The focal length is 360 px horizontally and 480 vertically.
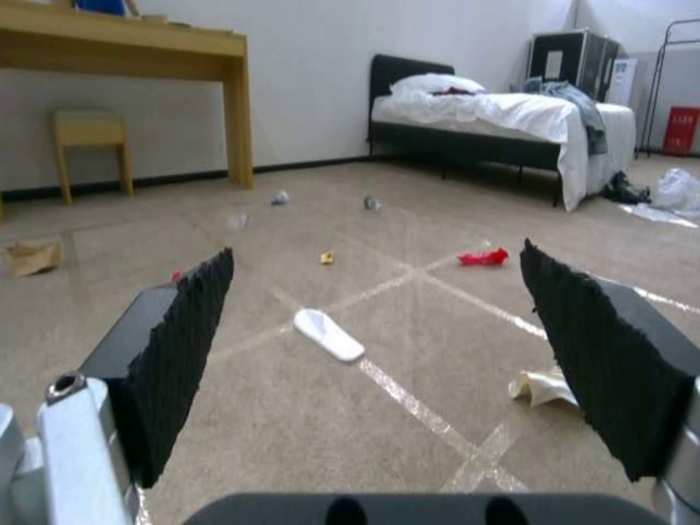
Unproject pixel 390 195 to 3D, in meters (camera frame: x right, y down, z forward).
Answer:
(0.291, -0.366, 2.640)

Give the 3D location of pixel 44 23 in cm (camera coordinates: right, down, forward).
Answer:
(-152.7, -88.7, 176.3)

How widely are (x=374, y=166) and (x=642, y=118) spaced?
199.22 inches

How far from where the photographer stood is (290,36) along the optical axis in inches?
121.76

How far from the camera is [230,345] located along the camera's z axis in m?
1.017

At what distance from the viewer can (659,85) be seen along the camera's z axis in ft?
18.268

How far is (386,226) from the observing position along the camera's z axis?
1996 mm

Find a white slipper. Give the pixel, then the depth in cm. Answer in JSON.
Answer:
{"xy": [329, 335], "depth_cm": 106.2}

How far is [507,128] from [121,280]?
8.801 feet

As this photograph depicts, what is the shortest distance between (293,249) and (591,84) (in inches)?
231.34

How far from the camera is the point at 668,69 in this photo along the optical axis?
5.476 meters

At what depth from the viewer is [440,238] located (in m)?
1.884

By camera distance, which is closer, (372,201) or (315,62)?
(372,201)

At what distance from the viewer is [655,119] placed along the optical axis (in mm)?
5630

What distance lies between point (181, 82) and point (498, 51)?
4524 millimetres

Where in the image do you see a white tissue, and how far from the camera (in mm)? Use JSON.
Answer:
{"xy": [544, 386], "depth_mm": 838}

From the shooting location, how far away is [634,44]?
5720 mm

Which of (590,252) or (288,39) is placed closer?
(590,252)

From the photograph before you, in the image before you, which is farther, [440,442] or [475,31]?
[475,31]
